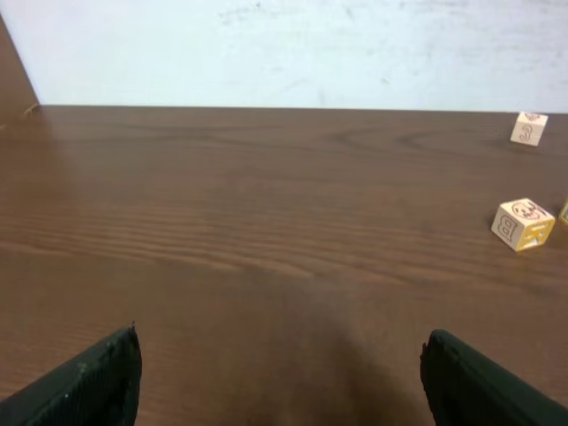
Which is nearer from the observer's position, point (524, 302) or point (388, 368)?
point (388, 368)

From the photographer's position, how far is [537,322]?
266 mm

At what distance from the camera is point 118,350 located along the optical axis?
0.084m

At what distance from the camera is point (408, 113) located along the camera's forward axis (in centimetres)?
55.9

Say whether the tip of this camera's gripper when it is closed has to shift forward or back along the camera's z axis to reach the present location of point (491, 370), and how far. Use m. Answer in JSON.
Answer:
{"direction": "back", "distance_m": 0.024}

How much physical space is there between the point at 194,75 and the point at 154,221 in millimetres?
302

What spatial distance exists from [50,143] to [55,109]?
0.470ft

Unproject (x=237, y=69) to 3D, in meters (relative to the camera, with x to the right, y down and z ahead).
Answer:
(-0.070, -0.214, 0.571)

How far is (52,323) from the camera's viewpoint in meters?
0.286

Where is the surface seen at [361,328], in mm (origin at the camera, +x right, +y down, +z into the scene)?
(54, 81, 270)

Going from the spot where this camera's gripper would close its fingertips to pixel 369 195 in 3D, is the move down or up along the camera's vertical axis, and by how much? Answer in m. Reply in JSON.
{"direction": "up", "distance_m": 0.052}

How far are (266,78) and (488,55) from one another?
0.303 m

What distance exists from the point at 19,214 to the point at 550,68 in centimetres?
66.7

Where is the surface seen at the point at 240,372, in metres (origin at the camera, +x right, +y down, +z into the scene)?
(-0.028, 0.103, 0.248)

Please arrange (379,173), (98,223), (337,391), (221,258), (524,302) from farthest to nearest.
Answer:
(379,173)
(98,223)
(221,258)
(524,302)
(337,391)

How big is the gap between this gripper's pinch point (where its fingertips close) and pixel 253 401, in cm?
16.0

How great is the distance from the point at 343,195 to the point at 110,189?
261 mm

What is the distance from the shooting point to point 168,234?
0.364 meters

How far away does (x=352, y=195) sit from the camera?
39.9cm

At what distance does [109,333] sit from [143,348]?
32mm

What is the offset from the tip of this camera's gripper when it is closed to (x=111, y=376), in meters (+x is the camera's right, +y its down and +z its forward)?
(-0.035, 0.001, -0.014)

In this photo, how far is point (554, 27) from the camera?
0.475 meters

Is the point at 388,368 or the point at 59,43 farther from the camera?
the point at 59,43

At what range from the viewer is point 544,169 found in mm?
422

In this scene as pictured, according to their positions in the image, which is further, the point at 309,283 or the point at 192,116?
the point at 192,116

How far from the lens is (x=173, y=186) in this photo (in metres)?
0.431

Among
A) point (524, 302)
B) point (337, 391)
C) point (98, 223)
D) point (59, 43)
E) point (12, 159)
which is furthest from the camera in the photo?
point (59, 43)
